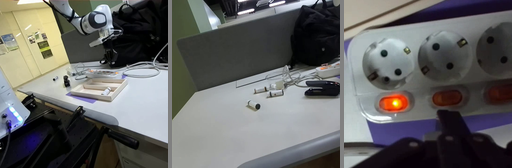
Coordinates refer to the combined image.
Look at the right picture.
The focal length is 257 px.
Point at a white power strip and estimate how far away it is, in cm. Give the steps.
Pixel: (447, 56)
Opposite edges: (485, 14), (498, 111)
Apparent span = √((498 − 485)² + (111 − 14)²) = 98 px
Real span ≈ 7.2 cm
Distance from the camera = focal length × real span ÷ apparent span = 257 × 7.2 ÷ 98 = 18.9 cm
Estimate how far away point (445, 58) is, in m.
0.201
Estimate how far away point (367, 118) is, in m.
0.205
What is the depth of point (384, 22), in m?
0.206
